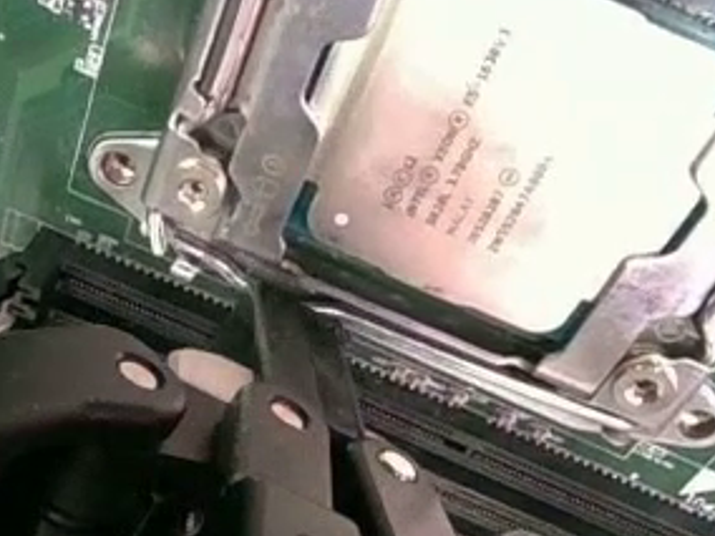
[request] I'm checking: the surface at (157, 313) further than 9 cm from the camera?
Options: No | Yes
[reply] Yes
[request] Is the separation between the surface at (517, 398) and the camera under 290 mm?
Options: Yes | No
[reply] Yes
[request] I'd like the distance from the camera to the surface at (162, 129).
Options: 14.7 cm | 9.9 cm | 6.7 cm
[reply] 14.7 cm
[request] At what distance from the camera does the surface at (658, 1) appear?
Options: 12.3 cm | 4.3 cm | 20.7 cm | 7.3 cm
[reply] 12.3 cm
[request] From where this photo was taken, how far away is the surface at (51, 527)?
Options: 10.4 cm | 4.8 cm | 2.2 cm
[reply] 10.4 cm
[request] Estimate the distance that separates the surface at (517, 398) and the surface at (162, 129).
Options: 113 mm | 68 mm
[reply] 68 mm
